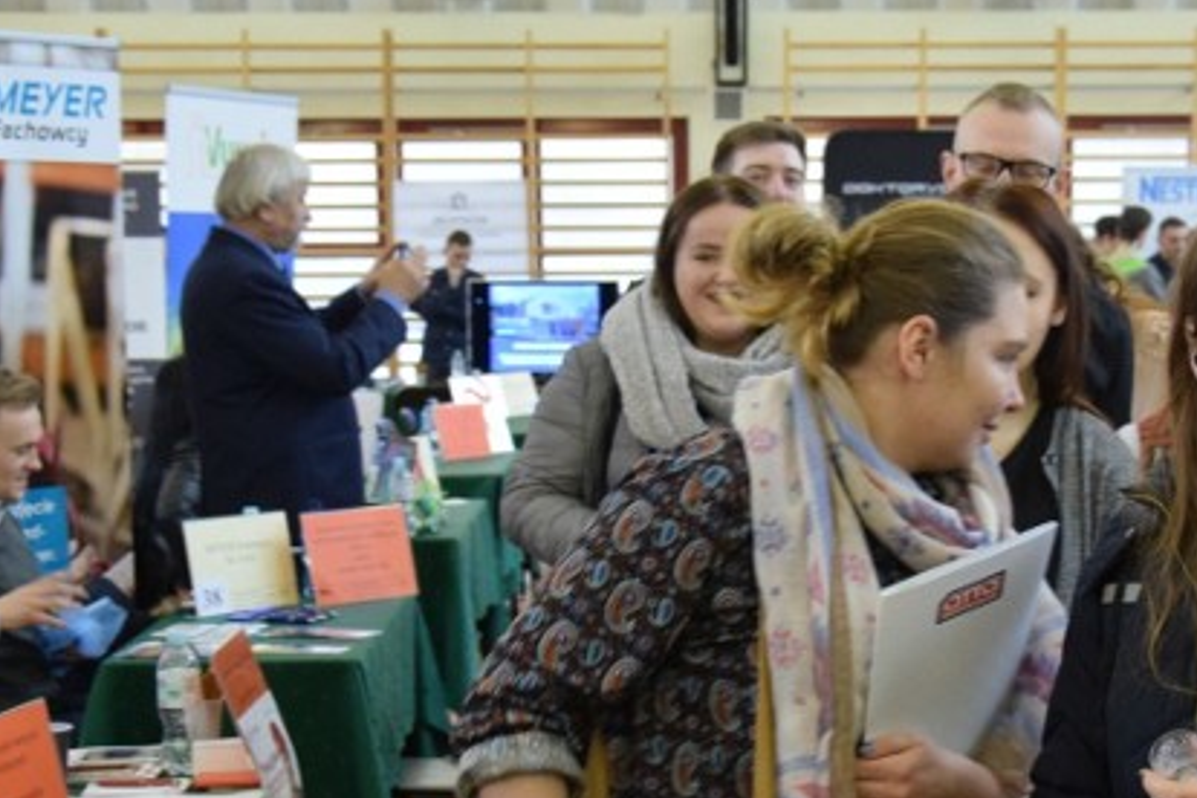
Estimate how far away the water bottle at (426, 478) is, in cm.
565.4
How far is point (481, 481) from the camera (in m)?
6.926
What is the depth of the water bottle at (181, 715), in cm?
292.8
